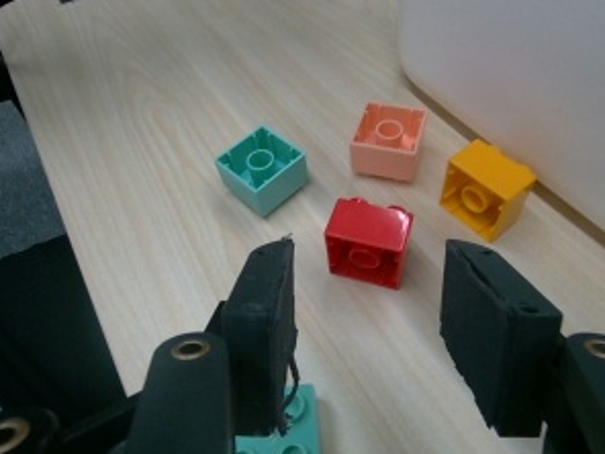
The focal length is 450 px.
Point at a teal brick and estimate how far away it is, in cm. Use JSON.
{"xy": [293, 450], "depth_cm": 14.2}
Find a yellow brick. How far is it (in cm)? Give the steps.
Location: (485, 189)
Edge pixels: (463, 221), (504, 155)
Span in the image = sqrt((504 - 463)^2 + (221 - 155)^2) = 78 px
Actual span: about 3.5 cm
Depth = focal length * actual span / span in the image = 450 * 3.5 / 78 = 20.2 cm
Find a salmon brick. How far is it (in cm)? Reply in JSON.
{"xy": [389, 142], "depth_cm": 21.2}
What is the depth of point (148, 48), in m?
0.308
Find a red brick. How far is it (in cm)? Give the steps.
Location: (368, 240)
Edge pixels: (325, 231), (406, 250)
Span in the image = sqrt((406 - 325)^2 + (250 - 231)^2) = 83 px
Actual span: about 3.2 cm
Depth = focal length * actual span / span in the image = 450 * 3.2 / 83 = 17.3 cm
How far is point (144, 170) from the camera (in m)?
0.242
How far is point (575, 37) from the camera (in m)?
0.151
